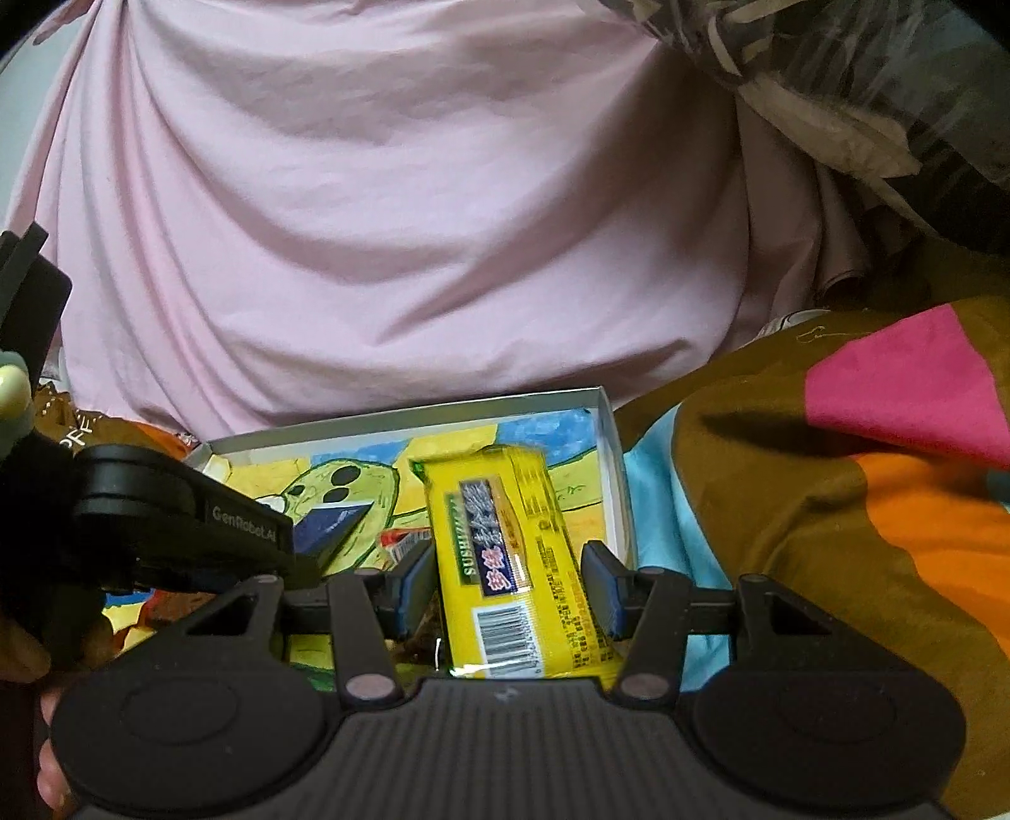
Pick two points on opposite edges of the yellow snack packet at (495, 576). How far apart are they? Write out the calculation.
Physical span ~ 4.0 cm
Endpoints: (440, 587), (575, 561)
Span in the image = sqrt((575 - 440)**2 + (587 - 561)**2) = 137 px
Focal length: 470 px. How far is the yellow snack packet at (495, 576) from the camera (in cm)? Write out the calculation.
Depth = focal length * physical span / span in the image = 470 * 4.0 / 137 = 13.7 cm
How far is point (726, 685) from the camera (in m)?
0.052
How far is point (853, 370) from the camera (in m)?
0.155
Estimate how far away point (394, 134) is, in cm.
33.9
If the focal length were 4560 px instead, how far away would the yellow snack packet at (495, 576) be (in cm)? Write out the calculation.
Depth = focal length * physical span / span in the image = 4560 * 4.0 / 137 = 133.1 cm
